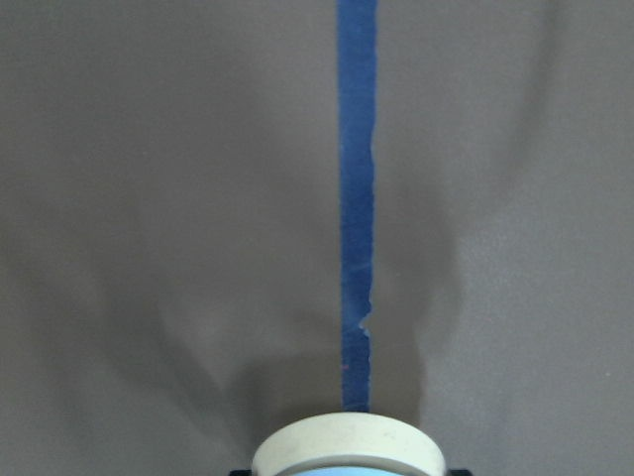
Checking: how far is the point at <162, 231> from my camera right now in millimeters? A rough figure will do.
~135 mm
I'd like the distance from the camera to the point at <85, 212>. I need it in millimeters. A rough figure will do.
~132 mm
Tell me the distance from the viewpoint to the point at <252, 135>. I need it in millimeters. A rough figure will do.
~123 mm
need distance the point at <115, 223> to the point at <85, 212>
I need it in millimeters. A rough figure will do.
~9 mm
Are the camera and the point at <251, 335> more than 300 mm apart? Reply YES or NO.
NO
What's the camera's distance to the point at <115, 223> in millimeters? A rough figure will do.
~134 mm
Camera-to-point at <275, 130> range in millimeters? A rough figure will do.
~123 mm
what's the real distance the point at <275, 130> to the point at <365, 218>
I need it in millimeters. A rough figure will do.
~37 mm
